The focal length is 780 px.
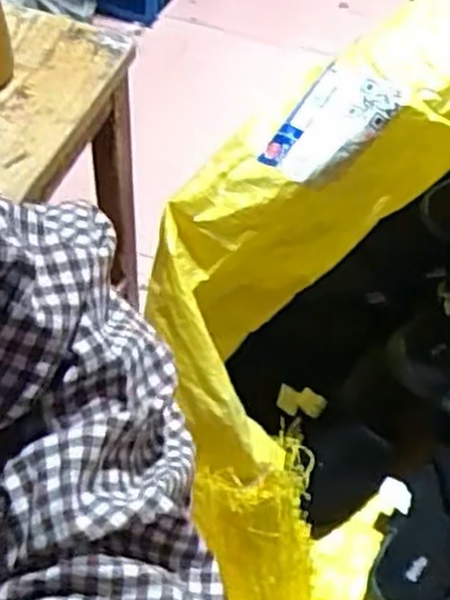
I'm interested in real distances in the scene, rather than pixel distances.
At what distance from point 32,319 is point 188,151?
1.41 metres

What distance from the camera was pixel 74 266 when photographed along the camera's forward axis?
352mm

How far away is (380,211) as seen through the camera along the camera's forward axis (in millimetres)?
764

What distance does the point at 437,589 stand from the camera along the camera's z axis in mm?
849

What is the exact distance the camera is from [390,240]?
925mm

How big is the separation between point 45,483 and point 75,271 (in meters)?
0.09

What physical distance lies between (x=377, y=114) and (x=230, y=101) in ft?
3.03

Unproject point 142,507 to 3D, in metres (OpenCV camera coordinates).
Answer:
(-0.034, 0.087, 0.341)

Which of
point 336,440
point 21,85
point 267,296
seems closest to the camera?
point 21,85

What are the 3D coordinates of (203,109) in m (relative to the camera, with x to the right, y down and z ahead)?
(-0.046, -0.399, 1.611)

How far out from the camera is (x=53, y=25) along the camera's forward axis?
0.75 meters

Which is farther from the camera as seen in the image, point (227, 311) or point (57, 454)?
point (227, 311)

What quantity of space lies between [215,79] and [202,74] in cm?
2.9

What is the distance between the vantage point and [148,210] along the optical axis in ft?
5.97

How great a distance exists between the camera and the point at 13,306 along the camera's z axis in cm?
32.1

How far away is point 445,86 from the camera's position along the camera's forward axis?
0.72 meters

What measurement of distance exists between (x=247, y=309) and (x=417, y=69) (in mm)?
289

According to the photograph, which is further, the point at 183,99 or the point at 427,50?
the point at 183,99

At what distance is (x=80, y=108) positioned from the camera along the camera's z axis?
2.226ft

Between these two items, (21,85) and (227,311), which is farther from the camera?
(227,311)

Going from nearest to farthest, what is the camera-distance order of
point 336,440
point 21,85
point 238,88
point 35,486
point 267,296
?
1. point 35,486
2. point 21,85
3. point 267,296
4. point 336,440
5. point 238,88

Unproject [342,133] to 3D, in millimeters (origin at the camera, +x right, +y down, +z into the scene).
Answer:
(109, -155, 711)

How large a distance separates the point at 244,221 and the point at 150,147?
3.379 ft
